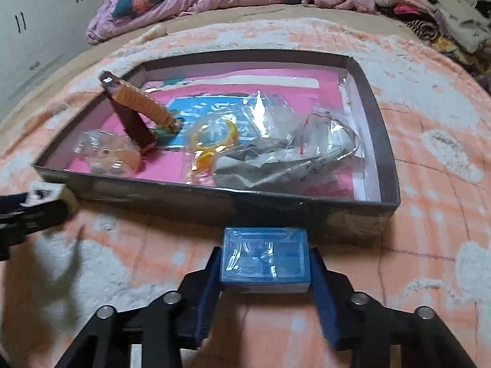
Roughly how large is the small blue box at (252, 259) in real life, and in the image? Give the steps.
Actual size ≈ 4.1 cm
Opposite edges: (222, 259), (308, 260)
Size in pixels = √((308 − 222)² + (260 − 259)²) = 86 px
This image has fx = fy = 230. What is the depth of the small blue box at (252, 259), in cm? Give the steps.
Distance = focal length × actual size ÷ size in pixels = 230 × 4.1 ÷ 86 = 11.0 cm
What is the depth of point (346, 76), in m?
0.242
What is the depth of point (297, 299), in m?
0.114
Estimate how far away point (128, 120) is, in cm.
16.2
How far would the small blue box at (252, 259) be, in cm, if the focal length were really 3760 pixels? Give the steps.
Distance = focal length × actual size ÷ size in pixels = 3760 × 4.1 ÷ 86 = 179.3 cm
